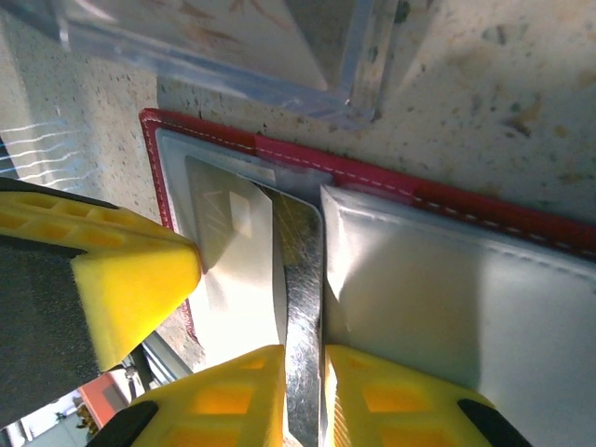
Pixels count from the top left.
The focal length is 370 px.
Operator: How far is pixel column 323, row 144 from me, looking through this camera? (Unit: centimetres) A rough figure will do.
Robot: I'd estimate 8 cm.
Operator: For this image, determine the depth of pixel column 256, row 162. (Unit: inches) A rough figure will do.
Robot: 3 in.
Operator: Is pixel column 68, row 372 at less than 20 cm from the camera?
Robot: yes
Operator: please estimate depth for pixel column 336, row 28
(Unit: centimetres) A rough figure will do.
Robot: Somewhere near 6 cm.
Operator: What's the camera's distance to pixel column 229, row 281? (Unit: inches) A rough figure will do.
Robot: Maybe 5 in.
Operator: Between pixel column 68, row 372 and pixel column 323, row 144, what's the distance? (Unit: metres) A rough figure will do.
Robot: About 0.09 m.
